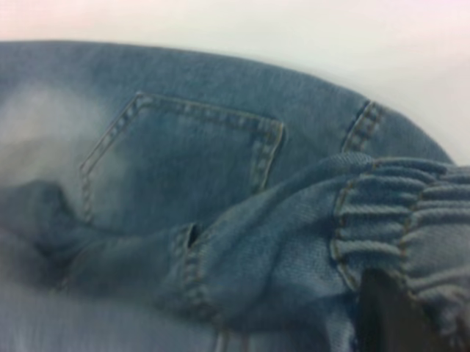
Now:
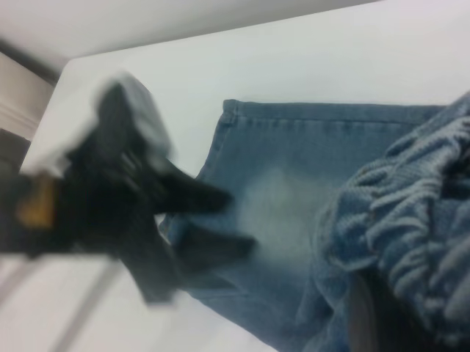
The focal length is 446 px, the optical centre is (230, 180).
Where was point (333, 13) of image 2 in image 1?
out of view
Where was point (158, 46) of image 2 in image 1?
out of view
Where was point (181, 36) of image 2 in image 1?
out of view
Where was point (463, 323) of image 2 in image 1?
on the gripper
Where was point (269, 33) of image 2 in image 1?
out of view
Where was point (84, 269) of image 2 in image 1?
out of view
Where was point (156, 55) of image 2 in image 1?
out of view
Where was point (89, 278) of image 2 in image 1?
out of view
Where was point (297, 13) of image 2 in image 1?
out of view
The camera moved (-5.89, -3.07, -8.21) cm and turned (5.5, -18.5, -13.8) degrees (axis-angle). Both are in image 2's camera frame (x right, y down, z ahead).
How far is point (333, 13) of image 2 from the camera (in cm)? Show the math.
Same point in image 1: out of view, so can't triangulate
Depth by eye ≈ 49.5 cm
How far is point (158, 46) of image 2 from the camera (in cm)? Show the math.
Same point in image 1: out of view, so can't triangulate
Depth by eye ≈ 74.4 cm
